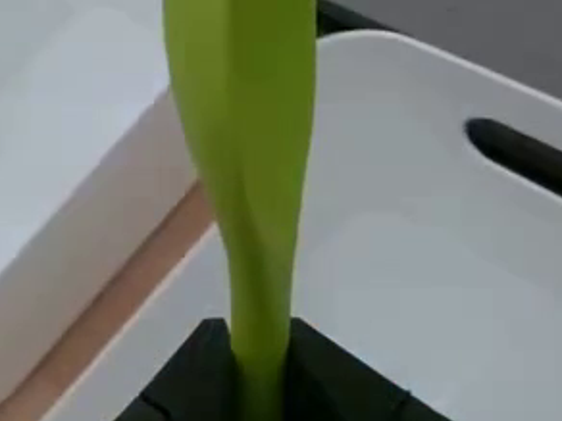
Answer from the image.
Q: Estimate depth: the point at (376, 297). Tell me briefly.
A: In camera coordinates, the point at (376, 297) has a depth of 20.3cm.
Q: Guess how far the point at (22, 99) is from the lens. Tell me briefly.
A: Along the camera's viewing axis, the point at (22, 99) is 28.0cm out.
Q: Please tell me the depth of the point at (474, 123) as seen from the camera. Tell me briefly.
A: The point at (474, 123) appears at a camera distance of 15.9cm.
Q: Is distance camera to the point at (349, 379) smaller than 5cm?
A: No
